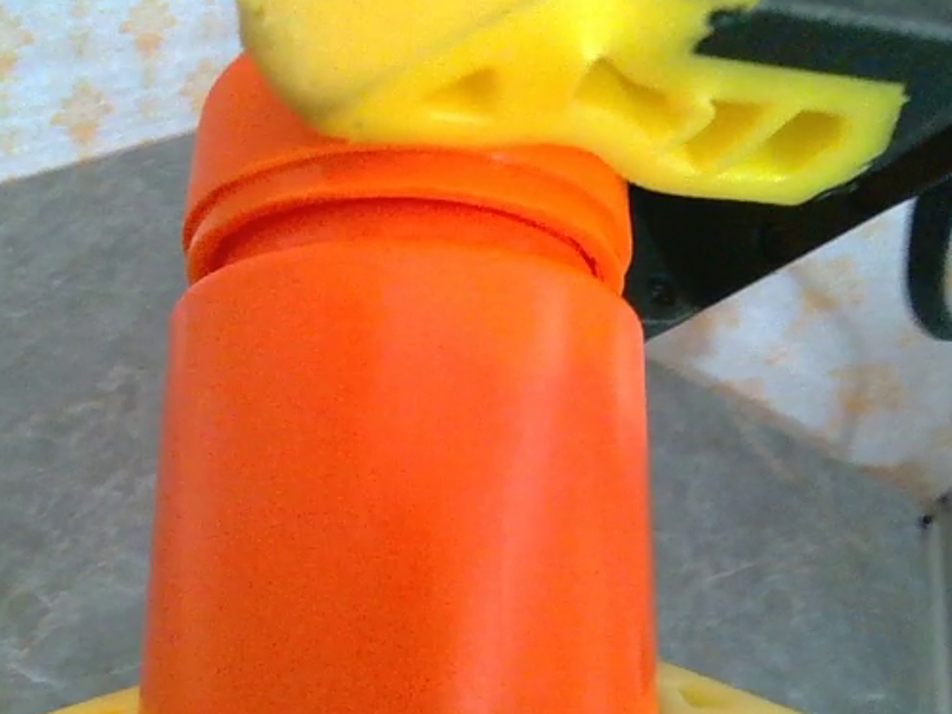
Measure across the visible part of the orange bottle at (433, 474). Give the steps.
Actual size ≈ 4.6 cm
Opposite edges: (160, 474), (645, 474)
Apparent size = 645 - 160 = 485 px
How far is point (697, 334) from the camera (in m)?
0.67
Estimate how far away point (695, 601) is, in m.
0.44
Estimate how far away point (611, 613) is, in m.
0.07
